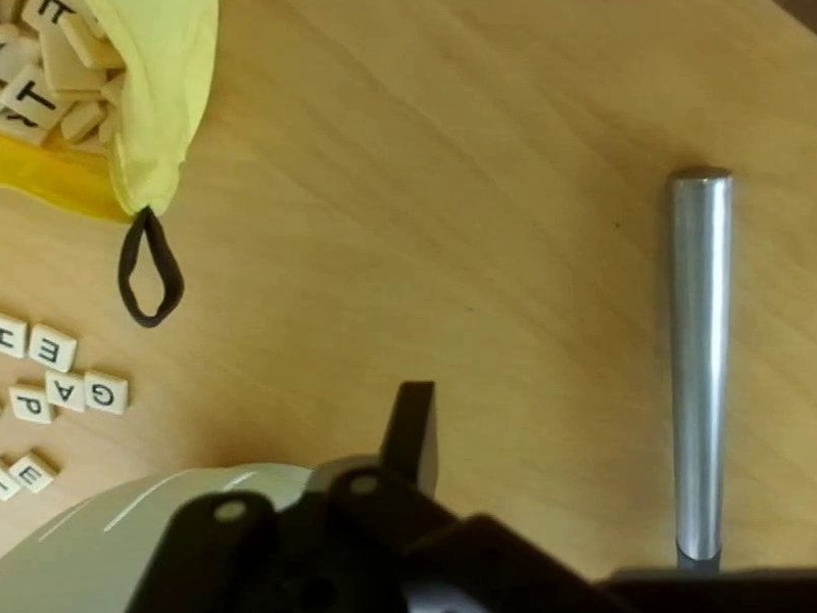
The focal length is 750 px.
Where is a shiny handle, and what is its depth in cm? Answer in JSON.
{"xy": [703, 186], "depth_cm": 25.3}
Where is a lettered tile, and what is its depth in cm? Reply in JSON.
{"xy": [103, 387], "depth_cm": 35.0}
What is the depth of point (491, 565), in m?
0.090
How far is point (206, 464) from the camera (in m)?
0.370
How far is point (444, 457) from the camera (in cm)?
34.7
